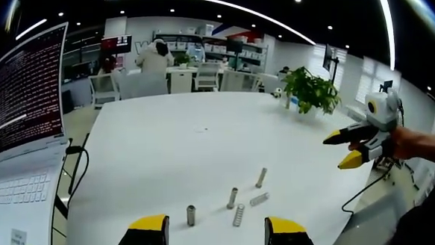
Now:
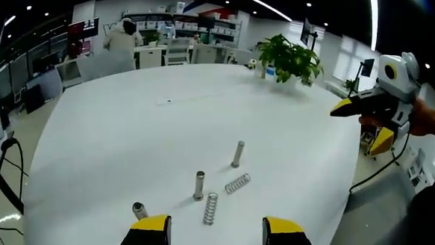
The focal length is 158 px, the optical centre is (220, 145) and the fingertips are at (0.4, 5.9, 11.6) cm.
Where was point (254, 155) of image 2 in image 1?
[276, 179]
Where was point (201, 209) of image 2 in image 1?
[232, 216]
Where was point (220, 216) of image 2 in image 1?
[245, 223]
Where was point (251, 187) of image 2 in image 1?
[270, 202]
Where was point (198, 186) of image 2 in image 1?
[232, 198]
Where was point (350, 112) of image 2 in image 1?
[339, 141]
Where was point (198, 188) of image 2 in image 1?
[232, 200]
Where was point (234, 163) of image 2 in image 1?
[258, 184]
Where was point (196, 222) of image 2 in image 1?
[227, 226]
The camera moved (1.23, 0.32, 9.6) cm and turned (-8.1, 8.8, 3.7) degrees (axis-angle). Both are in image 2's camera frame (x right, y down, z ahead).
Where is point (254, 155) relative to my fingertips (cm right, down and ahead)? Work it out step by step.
Match in image 1: (276, 179)
Lens distortion: small
Without the rotation = (276, 179) rotated by (8.1, -8.8, -3.7) degrees = (250, 153)
Shift in x = 250 − 254 = -4 px, too small to triangulate
Depth by eye ≈ 34.9 cm
Right of the camera ≈ 7.8 cm
Down from the camera ≈ 2.2 cm
From the fingertips = (right, down, depth) − fingertips = (7.8, 2.2, 34.9) − (0.4, 5.9, 11.6) = (7.4, -3.7, 23.3) cm
Between the fingers? no
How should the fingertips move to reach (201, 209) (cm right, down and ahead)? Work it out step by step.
Match in image 1: (232, 216)
Lens distortion: too large to triangulate
Depth by eye ≈ 22.9 cm
Right of the camera ≈ -2.8 cm
Down from the camera ≈ 9.8 cm
From the fingertips = (right, down, depth) − fingertips = (-2.8, 9.8, 22.9) − (0.4, 5.9, 11.6) = (-3.2, 3.9, 11.3) cm
Between the fingers? no
